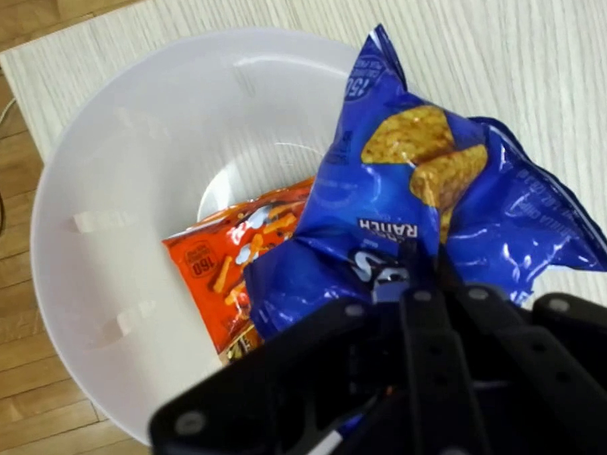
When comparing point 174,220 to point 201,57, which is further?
point 174,220

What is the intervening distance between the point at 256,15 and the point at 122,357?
0.202 metres

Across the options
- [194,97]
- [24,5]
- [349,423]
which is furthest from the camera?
[24,5]

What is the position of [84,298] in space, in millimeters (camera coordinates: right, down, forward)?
(-105, 34, 244)

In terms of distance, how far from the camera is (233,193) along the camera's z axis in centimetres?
29.5

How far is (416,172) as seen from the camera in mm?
148

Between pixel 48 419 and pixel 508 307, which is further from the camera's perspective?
pixel 48 419

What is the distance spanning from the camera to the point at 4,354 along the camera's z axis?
1.094 meters

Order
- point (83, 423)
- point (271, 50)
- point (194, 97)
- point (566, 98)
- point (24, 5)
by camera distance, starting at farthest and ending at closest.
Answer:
point (83, 423), point (24, 5), point (566, 98), point (194, 97), point (271, 50)

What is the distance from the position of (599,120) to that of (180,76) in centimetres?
23.9

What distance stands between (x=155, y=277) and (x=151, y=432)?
0.205 m

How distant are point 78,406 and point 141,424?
100.7 cm

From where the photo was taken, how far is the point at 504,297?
0.125 metres

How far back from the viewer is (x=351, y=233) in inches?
6.24

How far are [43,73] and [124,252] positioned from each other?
116 mm

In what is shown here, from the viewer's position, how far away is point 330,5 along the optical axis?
28.2 cm

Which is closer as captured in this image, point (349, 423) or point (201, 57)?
point (349, 423)

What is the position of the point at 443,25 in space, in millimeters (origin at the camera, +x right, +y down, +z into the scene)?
(81, -117, 280)

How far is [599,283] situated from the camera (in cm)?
29.9

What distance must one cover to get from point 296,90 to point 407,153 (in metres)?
0.099

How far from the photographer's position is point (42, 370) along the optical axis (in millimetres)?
1097

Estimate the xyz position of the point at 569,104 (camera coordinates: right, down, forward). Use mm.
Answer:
(158, -73, 283)

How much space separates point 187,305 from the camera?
0.290 meters
